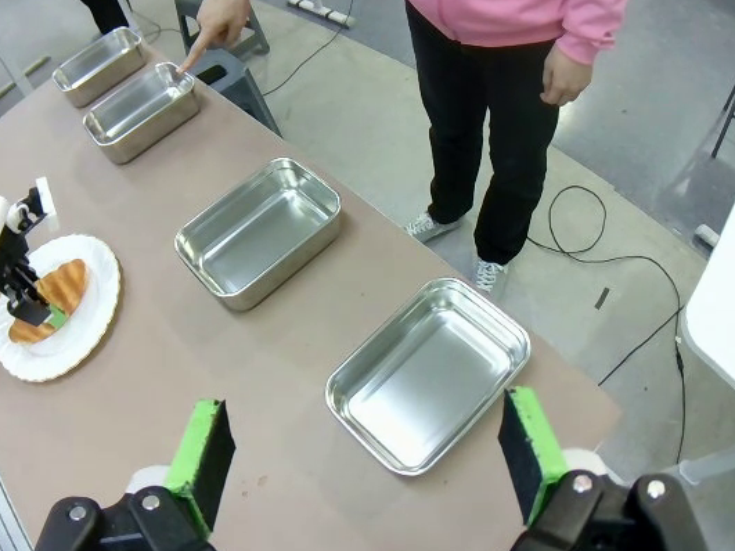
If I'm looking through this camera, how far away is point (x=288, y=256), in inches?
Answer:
Approx. 21.4 inches.
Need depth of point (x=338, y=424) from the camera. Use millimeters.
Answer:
Approx. 494 millimeters.
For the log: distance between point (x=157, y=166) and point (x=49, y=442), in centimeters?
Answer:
Approx. 43.2 centimeters.
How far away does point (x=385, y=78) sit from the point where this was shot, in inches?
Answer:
Approx. 84.5 inches.
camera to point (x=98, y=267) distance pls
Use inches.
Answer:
Approx. 24.0 inches.
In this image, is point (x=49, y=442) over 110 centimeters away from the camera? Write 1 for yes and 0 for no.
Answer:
0
